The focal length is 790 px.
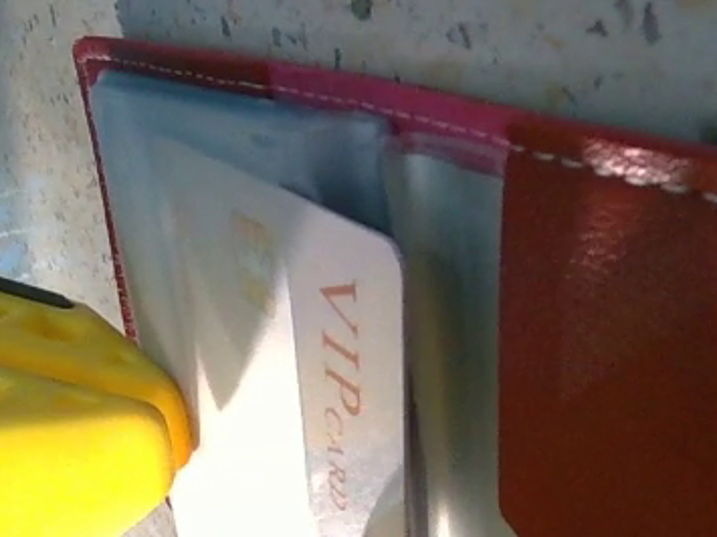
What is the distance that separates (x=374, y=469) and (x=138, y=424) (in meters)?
0.045

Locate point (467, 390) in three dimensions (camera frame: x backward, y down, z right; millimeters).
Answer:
(-83, 13, 12)

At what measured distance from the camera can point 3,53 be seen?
20.5cm

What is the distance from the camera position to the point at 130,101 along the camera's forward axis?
11.4cm

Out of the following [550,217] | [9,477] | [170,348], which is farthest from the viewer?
[170,348]

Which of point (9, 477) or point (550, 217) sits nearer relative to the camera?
point (550, 217)

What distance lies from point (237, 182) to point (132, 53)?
0.046 m

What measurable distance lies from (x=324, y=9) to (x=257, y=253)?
0.029 m

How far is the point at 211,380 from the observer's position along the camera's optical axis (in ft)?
0.387

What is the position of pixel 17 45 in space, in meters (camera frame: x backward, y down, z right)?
(-0.191, -0.053, -0.081)

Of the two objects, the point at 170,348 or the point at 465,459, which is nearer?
the point at 465,459

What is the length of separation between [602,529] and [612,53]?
0.043m

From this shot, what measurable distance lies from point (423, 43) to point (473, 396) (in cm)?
3.6

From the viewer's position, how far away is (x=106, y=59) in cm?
13.5

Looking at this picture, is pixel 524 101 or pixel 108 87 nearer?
pixel 524 101

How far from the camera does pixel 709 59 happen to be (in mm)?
56

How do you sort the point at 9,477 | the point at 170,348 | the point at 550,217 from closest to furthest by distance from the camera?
the point at 550,217 < the point at 9,477 < the point at 170,348

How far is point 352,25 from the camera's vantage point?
0.087 metres

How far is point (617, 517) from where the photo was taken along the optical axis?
0.234 feet

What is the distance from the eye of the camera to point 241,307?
10.2 cm

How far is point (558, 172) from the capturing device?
6.6 centimetres

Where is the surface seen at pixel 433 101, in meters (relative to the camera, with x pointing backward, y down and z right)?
(-0.077, -0.016, 0.007)
